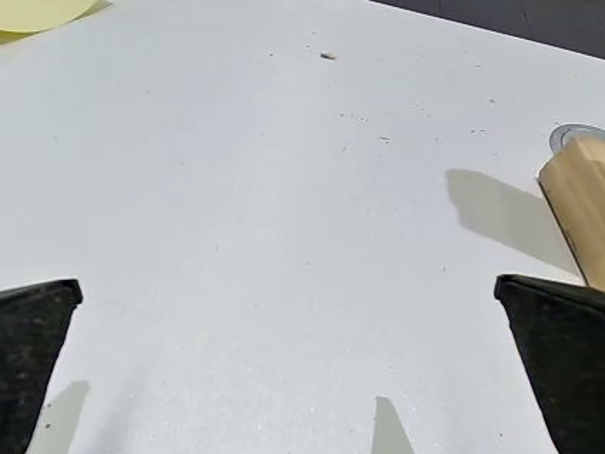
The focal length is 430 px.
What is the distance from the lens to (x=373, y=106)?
0.816 feet

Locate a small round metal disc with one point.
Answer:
[564, 136]

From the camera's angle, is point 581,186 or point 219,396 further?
point 581,186

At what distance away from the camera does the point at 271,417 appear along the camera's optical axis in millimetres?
119

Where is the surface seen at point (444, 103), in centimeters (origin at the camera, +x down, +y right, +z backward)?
(-7.2, 8.4, -26.3)

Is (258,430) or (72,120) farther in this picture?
(72,120)

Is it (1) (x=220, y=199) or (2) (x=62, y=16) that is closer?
(1) (x=220, y=199)

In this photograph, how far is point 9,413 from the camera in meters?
0.071

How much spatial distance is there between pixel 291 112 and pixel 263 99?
1.7cm

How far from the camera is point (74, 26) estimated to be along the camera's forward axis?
0.257m

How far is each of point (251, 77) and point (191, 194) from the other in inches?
3.86

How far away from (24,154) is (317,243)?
0.122m

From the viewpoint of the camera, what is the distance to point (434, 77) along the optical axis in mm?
284

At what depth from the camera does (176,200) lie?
176 millimetres

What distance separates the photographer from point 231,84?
0.240 metres

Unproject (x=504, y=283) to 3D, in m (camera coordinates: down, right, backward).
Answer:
(0.012, 0.044, -0.092)

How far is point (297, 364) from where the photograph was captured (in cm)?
13.3

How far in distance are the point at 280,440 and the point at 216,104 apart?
0.167 metres
